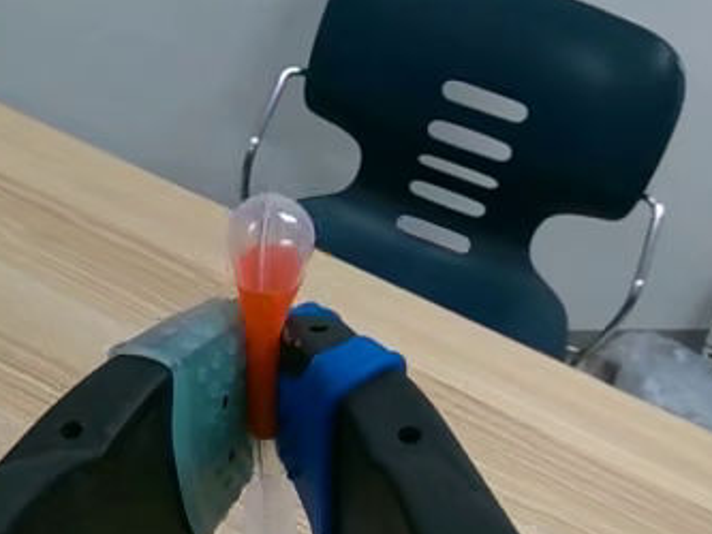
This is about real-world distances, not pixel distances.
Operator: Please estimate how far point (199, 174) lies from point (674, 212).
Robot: 84 centimeters
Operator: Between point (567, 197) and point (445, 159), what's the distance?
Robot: 16 centimeters
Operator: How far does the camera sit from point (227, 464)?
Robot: 12 centimeters
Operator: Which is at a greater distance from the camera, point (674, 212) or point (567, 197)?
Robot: point (674, 212)
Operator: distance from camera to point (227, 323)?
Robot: 11 centimeters
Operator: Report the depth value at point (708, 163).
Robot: 143 centimeters
